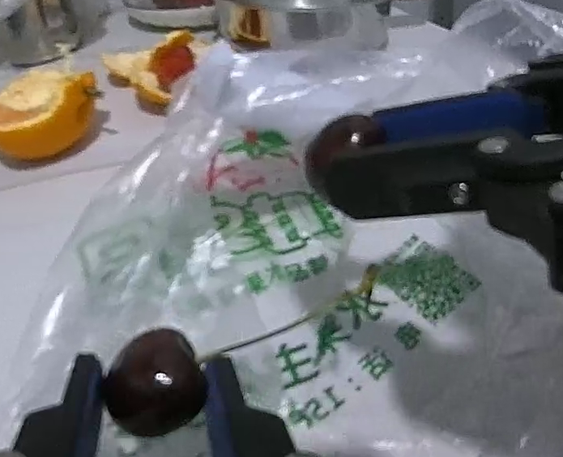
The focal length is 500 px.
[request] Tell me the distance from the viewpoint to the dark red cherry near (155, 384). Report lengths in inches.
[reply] 4.1
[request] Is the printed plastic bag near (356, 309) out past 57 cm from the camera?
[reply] no
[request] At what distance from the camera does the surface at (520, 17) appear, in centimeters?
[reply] 21.9
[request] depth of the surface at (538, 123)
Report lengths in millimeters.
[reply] 134
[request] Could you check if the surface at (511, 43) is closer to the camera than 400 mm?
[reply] yes
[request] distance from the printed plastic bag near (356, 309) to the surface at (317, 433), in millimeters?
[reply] 64
